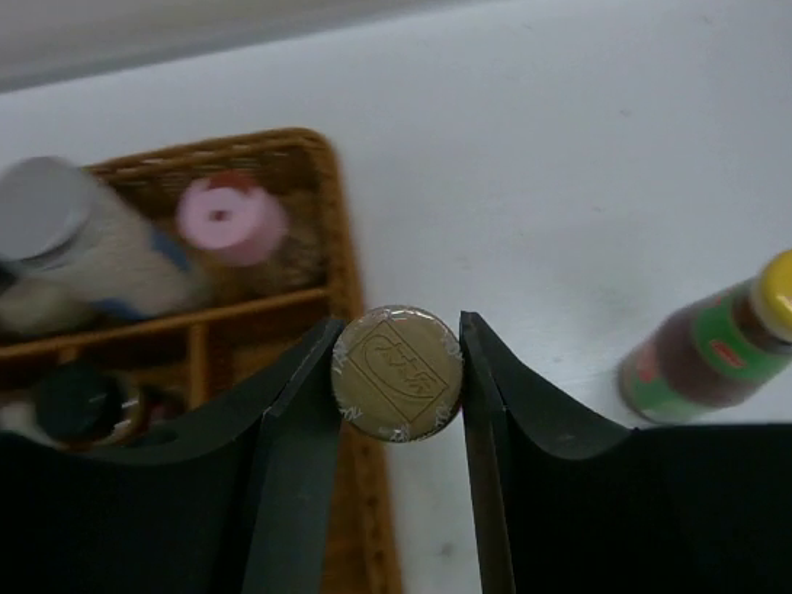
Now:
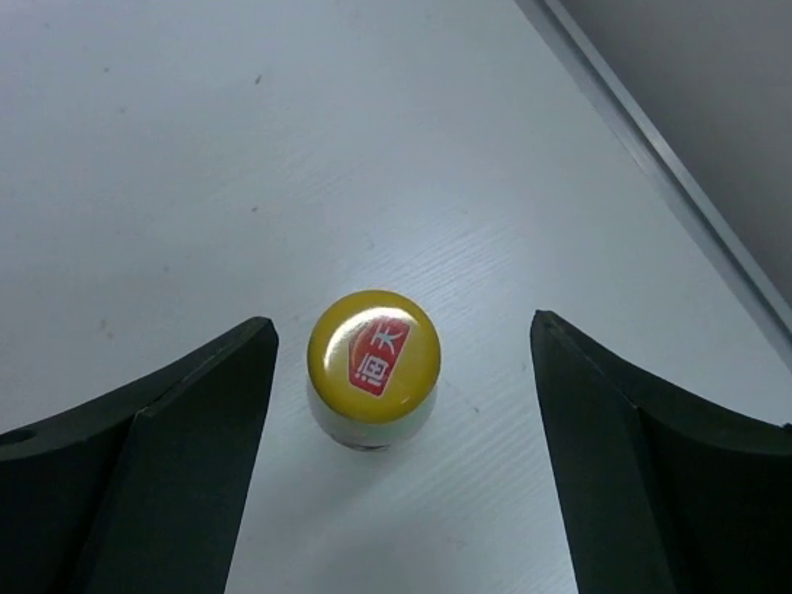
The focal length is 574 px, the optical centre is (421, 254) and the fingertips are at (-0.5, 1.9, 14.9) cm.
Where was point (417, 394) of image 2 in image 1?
out of view
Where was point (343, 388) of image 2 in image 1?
[790, 301]
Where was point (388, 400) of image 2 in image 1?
out of view
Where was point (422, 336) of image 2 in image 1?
out of view
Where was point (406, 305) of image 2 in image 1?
out of view
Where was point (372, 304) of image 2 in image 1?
out of view
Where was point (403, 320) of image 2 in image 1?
out of view
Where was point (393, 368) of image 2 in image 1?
out of view
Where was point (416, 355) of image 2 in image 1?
out of view
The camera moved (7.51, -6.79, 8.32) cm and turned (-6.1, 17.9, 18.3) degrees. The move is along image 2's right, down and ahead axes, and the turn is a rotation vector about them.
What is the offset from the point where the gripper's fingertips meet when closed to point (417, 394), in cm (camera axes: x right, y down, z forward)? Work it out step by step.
In image 1: out of view, so can't triangulate
Depth ≈ 13.9 cm
Right of the camera = (x − centre x) × depth / focal length = (417 − 421) × 13.9 / 574 = -0.1 cm
Down from the camera = (y − centre y) × depth / focal length = (394 − 254) × 13.9 / 574 = 3.4 cm
From the fingertips = (right, down, depth) − fingertips = (-0.1, 3.4, 13.9) − (-0.5, 1.9, 14.9) = (0.4, 1.5, -1.0) cm
Between the fingers? yes
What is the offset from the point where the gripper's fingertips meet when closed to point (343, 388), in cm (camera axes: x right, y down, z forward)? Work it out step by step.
In image 1: (790, 301)
Lens distortion: small
With the camera's turn undone = (790, 301) rotated by (6.1, -17.9, -18.3) degrees = (564, 161)
Shift in y = 161 − 388 = -227 px
Pixels from centre = 161 − 254 = -93 px
Depth = (focal length × move down − pixels from centre × move ahead) / shift = (574 × (-6.79) − (-93) × 8.32) / (-227) = (-3897.46 − (-773.76)) / (-227) = -3123.7 / (-227) = 13.8 cm
Right of the camera = (x − centre x) × depth / focal length = (343 − 421) × 13.8 / 574 = -1.9 cm
Down from the camera = (y − centre y) × depth / focal length = (388 − 254) × 13.8 / 574 = 3.2 cm
From the fingertips = (right, down, depth) − fingertips = (-1.9, 3.2, 13.8) − (-0.5, 1.9, 14.9) = (-1.4, 1.3, -1.1) cm
Between the fingers? yes
